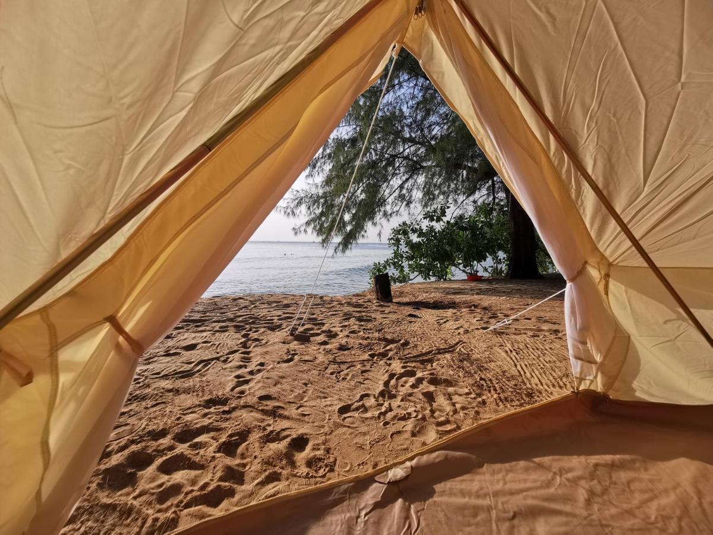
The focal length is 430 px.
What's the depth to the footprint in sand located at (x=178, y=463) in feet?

7 ft

